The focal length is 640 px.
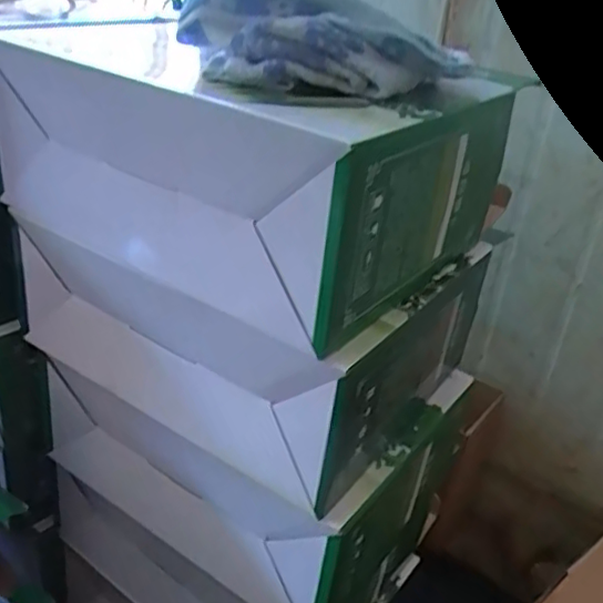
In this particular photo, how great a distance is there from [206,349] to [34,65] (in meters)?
0.227

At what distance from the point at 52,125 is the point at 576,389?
2.440 ft

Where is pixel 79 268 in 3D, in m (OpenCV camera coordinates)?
(-0.192, -0.028, 0.558)

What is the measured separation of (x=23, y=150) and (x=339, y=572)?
432mm

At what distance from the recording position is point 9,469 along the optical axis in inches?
27.74

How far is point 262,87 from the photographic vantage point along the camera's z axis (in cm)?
42.2

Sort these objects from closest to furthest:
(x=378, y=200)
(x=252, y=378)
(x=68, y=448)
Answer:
(x=378, y=200)
(x=252, y=378)
(x=68, y=448)

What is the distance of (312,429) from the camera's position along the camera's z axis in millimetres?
444

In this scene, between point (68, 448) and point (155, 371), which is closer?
point (155, 371)

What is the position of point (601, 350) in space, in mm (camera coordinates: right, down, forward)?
(400, 66, 850)

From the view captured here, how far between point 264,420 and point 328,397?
0.279 feet

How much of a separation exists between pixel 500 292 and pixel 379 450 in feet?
1.515

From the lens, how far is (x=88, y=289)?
563mm

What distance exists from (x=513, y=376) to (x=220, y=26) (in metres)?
0.694

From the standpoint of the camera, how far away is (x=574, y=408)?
897 millimetres

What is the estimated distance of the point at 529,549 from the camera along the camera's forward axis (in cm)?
96.5

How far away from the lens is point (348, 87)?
421mm

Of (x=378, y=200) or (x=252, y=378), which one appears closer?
(x=378, y=200)

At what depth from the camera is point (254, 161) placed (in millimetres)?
486

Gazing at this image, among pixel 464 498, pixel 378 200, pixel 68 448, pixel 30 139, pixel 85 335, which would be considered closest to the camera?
pixel 378 200

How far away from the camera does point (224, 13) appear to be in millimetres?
433

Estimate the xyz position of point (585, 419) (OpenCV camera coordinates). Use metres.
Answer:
(0.399, 0.165, 0.895)

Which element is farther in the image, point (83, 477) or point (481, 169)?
point (83, 477)
